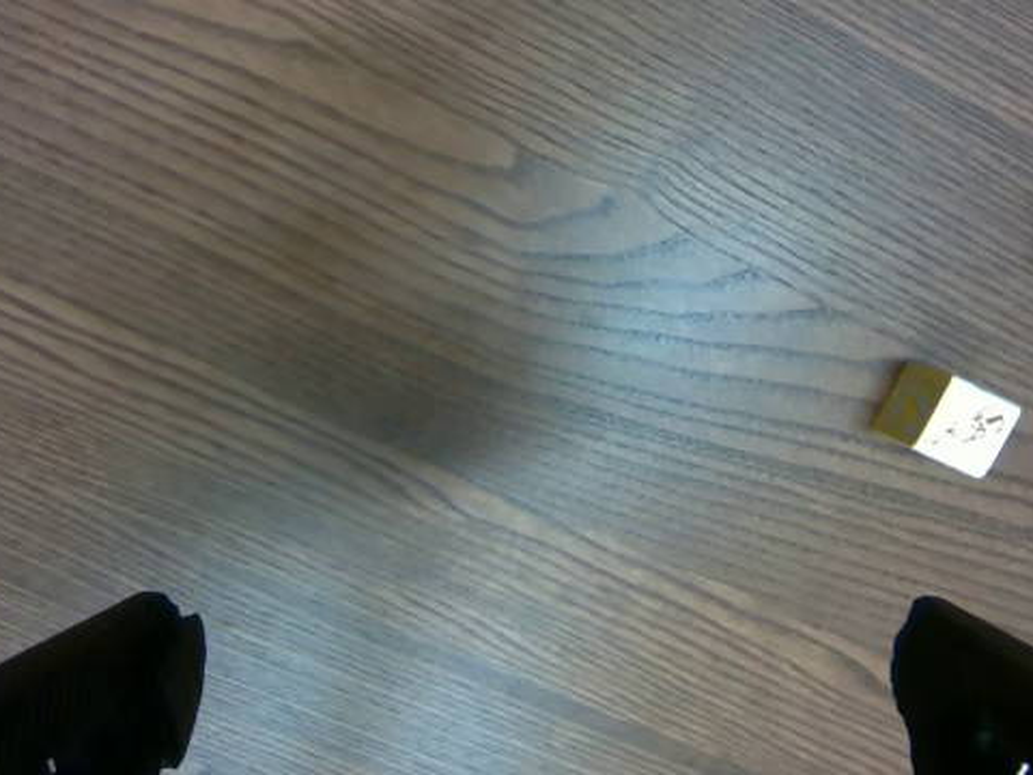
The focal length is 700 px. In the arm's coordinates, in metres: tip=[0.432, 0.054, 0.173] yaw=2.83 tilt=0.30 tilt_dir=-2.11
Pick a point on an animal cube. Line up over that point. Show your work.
Animal cube: pixel (943, 416)
Going straight down, the gripper lands at: (489, 400)
Gap right in the image: about 0.163 m
Gap up in the image: about 0.000 m
Image right, in the arm's axes = (cos(yaw), sin(yaw)) = (cos(2.83), sin(2.83)) = (-0.952, 0.307)
Image up, in the arm's axes = (-sin(yaw), cos(yaw)) = (-0.307, -0.952)
Move = gap right * image right + gap up * image up = 0.163 * (-0.952, 0.307) + 0.000 * (-0.307, -0.952) = (-0.155, 0.050) m
Goal = tip + move = (0.432, 0.054) + (-0.155, 0.050) = (0.277, 0.104) m
Distance to move = sqrt((-0.155)^2 + 0.050^2) = 0.163 m
Already lined up (within 0.02 m)? 0.163 >= 0.02, so no
